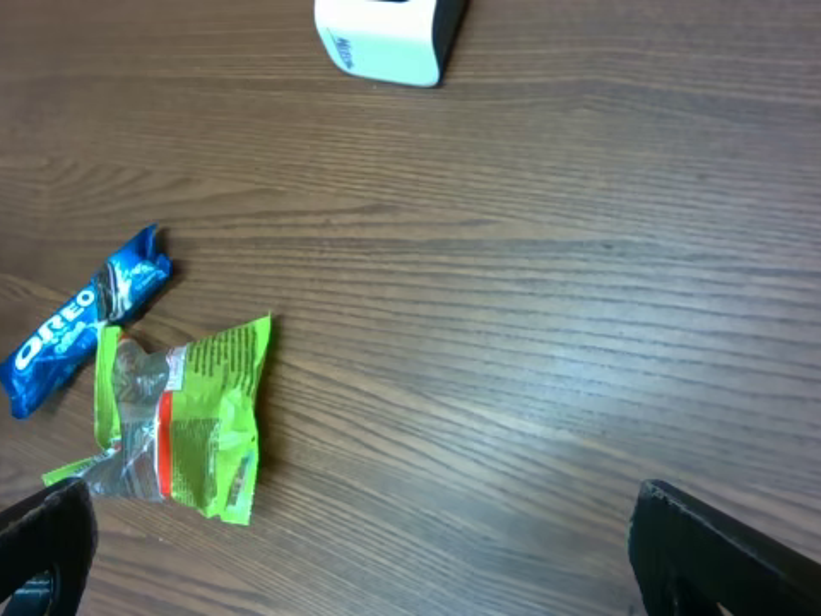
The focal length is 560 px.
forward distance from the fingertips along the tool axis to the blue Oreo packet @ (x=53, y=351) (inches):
12.6
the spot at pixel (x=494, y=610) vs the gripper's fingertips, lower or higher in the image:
lower
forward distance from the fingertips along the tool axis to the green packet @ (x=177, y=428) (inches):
9.2
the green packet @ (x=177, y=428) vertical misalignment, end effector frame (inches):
down: 6.3
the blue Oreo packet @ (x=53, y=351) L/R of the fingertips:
left
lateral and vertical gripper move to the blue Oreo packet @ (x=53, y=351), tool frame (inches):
left: 9.9, down: 5.9
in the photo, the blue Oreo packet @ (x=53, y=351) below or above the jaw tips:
above
